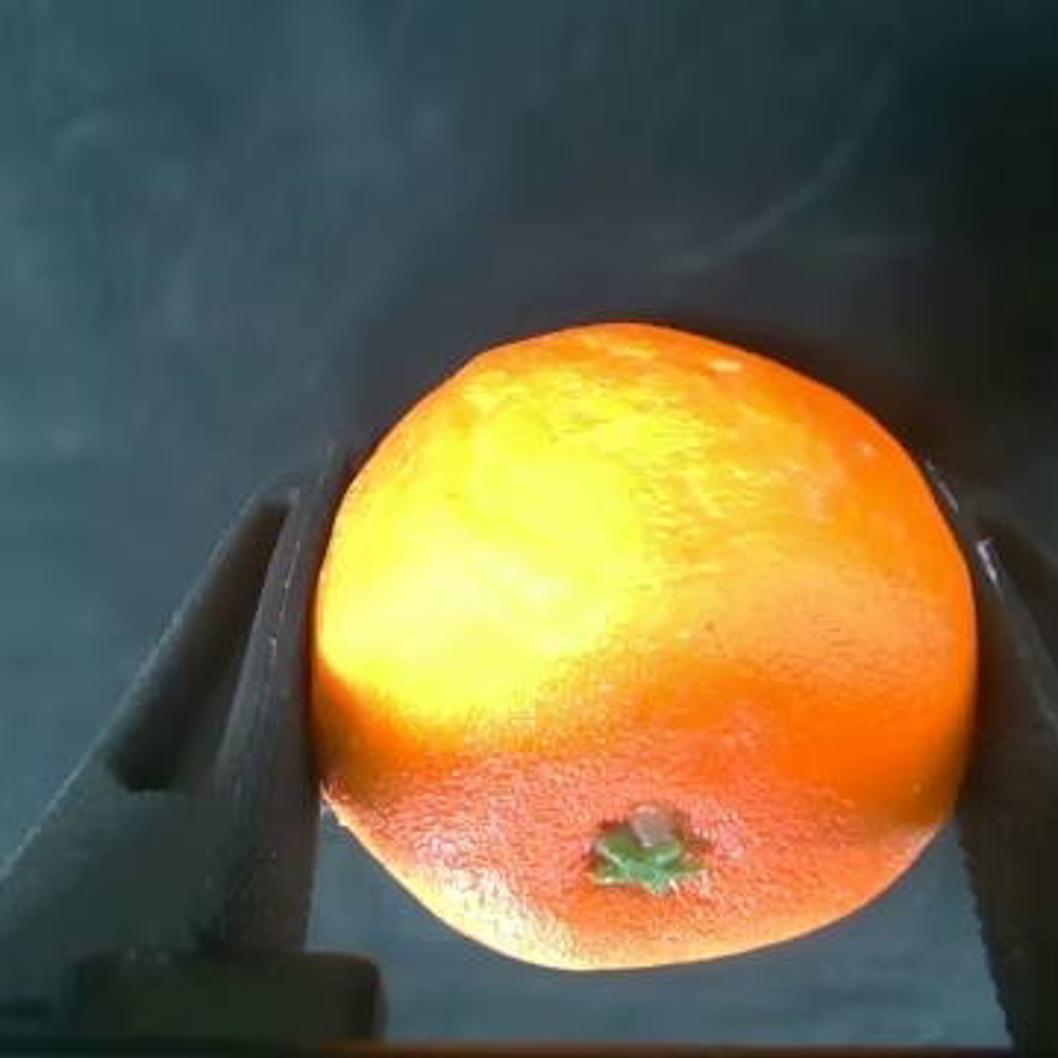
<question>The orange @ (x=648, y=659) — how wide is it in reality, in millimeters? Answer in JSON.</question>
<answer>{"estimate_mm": 69}</answer>
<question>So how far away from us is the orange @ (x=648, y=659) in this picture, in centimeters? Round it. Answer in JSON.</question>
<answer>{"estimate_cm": 9}</answer>
